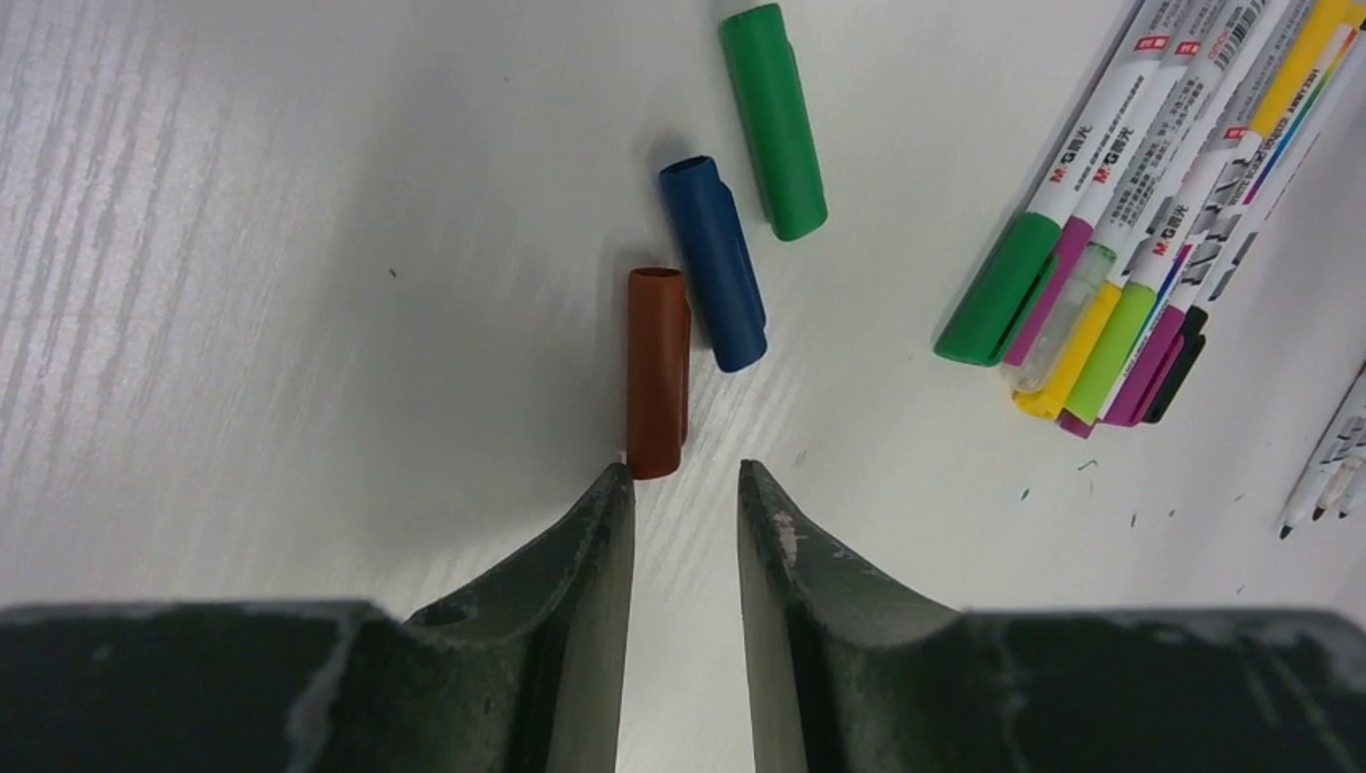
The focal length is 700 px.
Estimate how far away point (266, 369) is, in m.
0.11
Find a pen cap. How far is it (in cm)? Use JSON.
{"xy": [761, 57], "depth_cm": 12.4}
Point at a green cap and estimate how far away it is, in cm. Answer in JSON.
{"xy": [993, 310], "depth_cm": 17.4}
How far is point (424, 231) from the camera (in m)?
0.12
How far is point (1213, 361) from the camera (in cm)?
24.9
